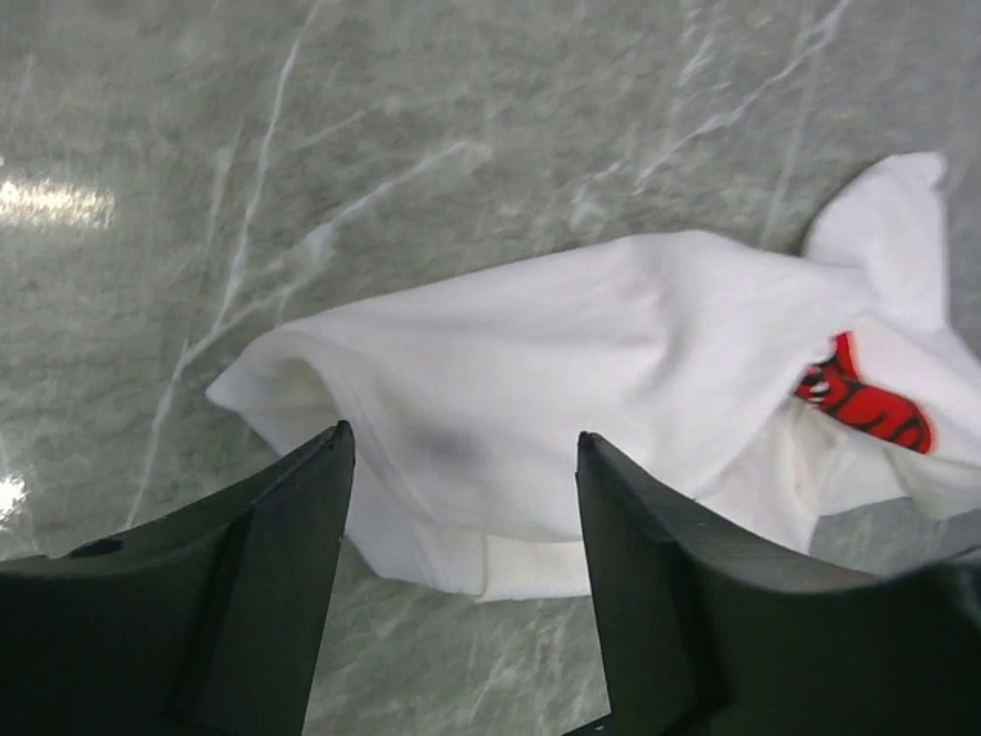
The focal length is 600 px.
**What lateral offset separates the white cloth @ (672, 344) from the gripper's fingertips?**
8.6 cm to the right.

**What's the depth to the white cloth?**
26.5 cm.

